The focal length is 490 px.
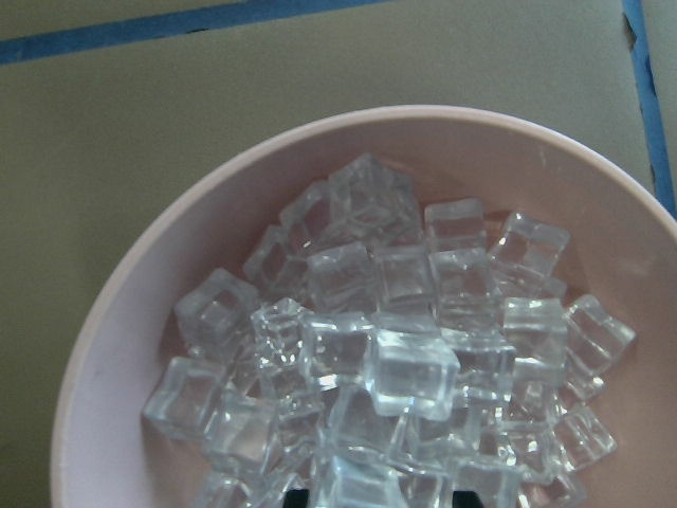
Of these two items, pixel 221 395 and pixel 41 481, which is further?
pixel 41 481

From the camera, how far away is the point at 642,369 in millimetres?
180

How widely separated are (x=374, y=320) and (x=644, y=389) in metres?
0.10

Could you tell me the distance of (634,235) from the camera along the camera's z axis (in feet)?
0.51

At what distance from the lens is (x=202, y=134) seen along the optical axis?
22.4 cm

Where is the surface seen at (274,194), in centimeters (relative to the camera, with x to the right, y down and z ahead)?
(-2.1, -1.9, 16.1)

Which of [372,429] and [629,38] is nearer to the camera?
[372,429]

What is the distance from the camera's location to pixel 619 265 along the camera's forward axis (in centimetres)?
17.0

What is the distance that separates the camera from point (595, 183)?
0.15 meters

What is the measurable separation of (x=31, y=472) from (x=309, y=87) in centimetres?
21.7

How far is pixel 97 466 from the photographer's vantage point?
0.14 m

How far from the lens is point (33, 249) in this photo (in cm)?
21.7

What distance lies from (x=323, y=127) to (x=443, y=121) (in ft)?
0.11

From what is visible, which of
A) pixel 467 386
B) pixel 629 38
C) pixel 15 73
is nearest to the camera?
pixel 467 386

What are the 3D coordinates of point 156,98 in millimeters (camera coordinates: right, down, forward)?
(-83, -69, 221)

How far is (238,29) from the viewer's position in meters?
0.22

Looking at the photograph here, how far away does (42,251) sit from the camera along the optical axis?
0.22m

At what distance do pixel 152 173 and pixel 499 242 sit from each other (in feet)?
0.50

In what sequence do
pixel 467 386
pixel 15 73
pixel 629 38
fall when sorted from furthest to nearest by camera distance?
1. pixel 629 38
2. pixel 15 73
3. pixel 467 386

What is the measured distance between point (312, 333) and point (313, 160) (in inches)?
2.40

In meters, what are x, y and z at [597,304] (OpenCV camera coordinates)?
(0.099, 0.020, 0.188)
